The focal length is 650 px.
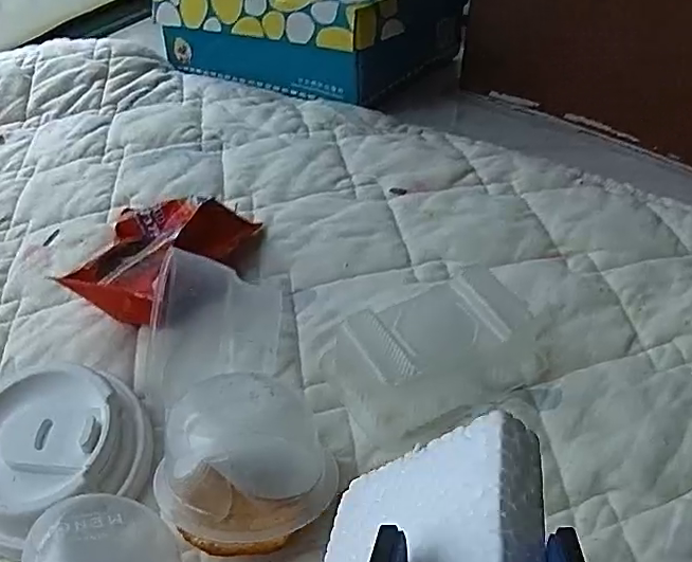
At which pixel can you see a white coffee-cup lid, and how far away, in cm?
(50,453), 23.5 cm

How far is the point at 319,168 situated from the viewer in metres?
0.403

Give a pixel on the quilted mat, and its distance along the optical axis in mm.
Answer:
(579, 257), 333 mm

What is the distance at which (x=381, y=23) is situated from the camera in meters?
0.439

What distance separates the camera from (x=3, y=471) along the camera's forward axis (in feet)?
0.751

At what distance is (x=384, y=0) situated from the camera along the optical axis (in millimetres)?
435

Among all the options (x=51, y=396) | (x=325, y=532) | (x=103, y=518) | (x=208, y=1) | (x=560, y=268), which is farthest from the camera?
(x=208, y=1)

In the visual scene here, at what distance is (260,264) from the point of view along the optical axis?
1.116 feet

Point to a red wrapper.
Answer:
(156,257)

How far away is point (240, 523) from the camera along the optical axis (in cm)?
20.2

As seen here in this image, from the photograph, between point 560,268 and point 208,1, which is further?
point 208,1

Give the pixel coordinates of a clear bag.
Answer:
[224,310]

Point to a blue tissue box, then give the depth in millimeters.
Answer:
[309, 19], 439 millimeters

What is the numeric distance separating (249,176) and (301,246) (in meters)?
0.081

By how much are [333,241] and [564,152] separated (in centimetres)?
18.8

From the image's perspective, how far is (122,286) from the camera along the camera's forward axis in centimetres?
29.7

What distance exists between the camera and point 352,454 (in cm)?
24.9

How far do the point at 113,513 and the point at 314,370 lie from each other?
0.370ft

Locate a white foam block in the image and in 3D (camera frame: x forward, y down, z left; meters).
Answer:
(462,543), at (0.119, 0.052, -0.022)

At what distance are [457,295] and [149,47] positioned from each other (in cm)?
44.7

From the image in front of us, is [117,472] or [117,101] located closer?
[117,472]

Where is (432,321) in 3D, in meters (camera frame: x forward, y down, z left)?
(0.267, 0.017, -0.035)

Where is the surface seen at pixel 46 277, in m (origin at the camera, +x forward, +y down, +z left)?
(0.344, -0.007, 0.171)
